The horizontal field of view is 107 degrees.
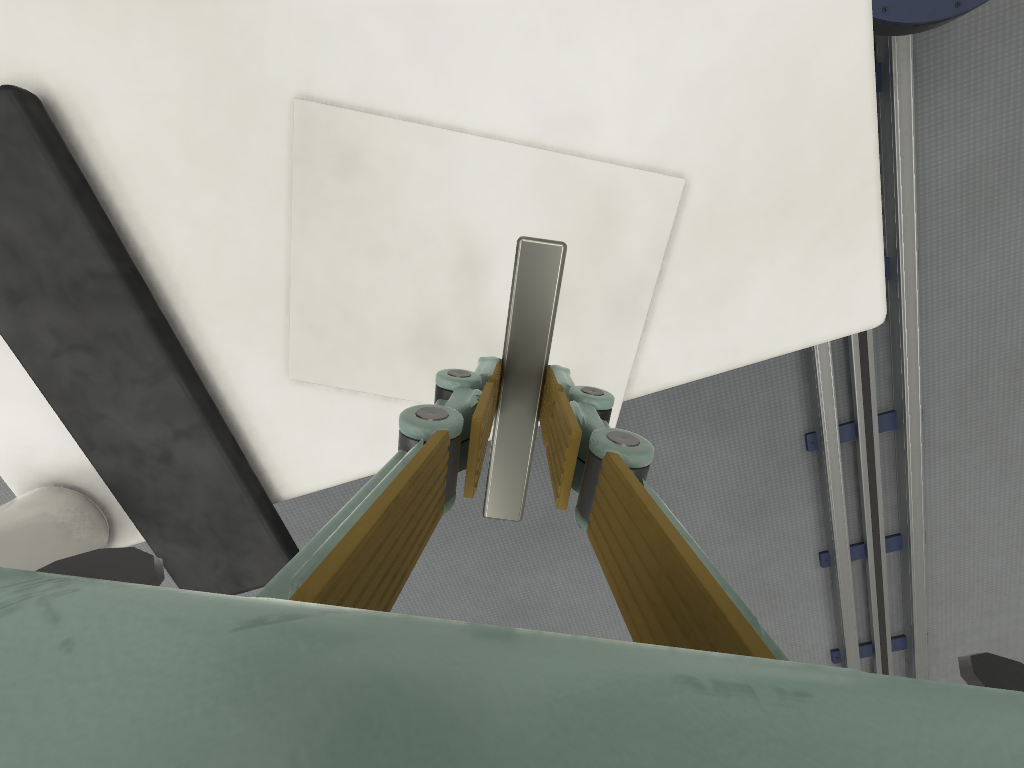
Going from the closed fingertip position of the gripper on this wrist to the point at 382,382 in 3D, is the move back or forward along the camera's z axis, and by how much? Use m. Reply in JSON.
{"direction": "forward", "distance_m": 0.141}

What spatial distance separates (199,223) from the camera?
0.309 m

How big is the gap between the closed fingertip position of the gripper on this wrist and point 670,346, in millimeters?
192

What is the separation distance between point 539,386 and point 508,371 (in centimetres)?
1.9

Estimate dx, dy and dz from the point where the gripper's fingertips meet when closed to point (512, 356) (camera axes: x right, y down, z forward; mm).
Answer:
(-4, -24, 9)

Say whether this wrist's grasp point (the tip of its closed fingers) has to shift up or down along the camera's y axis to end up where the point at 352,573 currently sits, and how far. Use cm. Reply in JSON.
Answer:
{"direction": "down", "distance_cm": 2.4}

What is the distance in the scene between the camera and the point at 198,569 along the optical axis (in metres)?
0.381

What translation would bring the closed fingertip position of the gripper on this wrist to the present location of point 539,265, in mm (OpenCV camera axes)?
(9, -70, -5)

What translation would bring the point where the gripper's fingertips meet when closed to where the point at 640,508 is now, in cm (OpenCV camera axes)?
(2.7, 2.2, -10.6)

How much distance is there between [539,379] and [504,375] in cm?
2.0

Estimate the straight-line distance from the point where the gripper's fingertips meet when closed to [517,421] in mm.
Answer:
24

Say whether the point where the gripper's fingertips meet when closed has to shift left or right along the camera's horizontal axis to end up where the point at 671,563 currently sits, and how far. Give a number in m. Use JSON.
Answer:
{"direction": "right", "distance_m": 0.028}

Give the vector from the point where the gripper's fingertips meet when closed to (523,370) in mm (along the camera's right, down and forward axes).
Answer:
(2, -17, 11)

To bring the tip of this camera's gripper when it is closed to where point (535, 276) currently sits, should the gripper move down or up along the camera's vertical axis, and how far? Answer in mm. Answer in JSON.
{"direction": "up", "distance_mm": 65}

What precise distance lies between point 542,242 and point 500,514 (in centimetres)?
16.2

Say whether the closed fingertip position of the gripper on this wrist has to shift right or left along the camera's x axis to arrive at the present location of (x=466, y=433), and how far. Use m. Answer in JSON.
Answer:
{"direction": "left", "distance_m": 0.022}

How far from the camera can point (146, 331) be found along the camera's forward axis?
0.313 metres

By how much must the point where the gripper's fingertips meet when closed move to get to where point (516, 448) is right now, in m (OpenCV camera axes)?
(-0.002, 0.029, 0.026)

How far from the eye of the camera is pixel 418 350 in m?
0.332

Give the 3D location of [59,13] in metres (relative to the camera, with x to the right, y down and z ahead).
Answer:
(-0.321, -0.263, 0.270)
